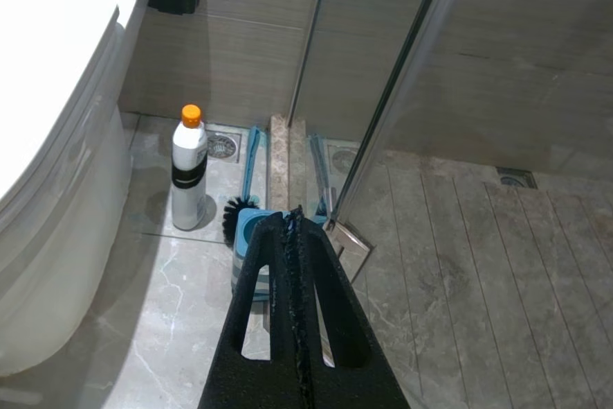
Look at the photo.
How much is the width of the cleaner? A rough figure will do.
0.06 m
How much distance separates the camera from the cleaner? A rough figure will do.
0.76 m
